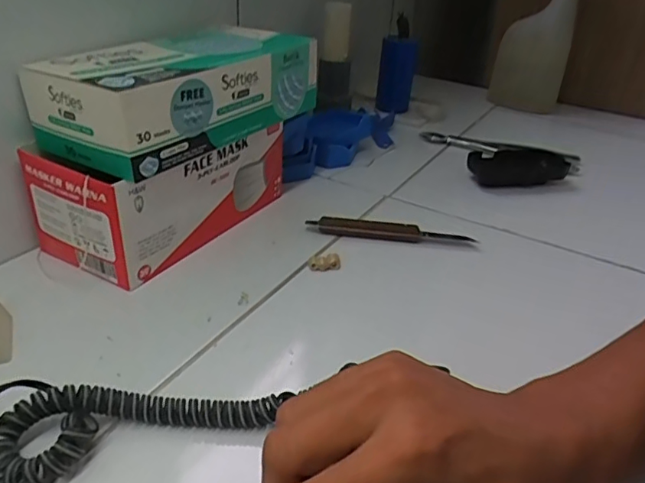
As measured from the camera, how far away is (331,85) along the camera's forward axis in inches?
27.29

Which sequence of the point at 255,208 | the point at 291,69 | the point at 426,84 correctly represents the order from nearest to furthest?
the point at 291,69 < the point at 255,208 < the point at 426,84

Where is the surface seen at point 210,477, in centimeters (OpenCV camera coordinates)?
(-5.6, 11.8, 26.9)

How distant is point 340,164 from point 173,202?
0.250 meters

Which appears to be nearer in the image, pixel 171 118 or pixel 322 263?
pixel 171 118

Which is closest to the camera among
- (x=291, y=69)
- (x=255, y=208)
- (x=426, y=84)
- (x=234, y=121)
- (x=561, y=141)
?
(x=234, y=121)

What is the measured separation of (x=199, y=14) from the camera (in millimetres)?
634

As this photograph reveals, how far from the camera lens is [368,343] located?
54.6 cm

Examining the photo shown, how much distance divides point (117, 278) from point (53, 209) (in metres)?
0.069

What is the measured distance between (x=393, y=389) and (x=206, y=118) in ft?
0.818

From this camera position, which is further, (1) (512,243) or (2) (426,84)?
(2) (426,84)

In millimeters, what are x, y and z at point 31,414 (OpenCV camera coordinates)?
(-149, 89, 276)

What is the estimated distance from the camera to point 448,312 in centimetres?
52.2

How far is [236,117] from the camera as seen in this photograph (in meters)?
0.410

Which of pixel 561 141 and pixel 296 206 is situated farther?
pixel 561 141

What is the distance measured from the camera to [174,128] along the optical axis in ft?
1.195

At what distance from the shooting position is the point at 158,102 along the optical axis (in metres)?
0.344

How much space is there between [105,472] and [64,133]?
0.736 feet

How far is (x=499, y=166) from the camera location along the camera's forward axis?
1.966ft

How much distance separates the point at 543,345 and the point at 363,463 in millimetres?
399

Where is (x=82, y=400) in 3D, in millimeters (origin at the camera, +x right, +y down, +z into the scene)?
(-127, 84, 284)

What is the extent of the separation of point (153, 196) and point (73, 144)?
0.063 m

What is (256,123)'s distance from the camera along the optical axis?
43.4 cm
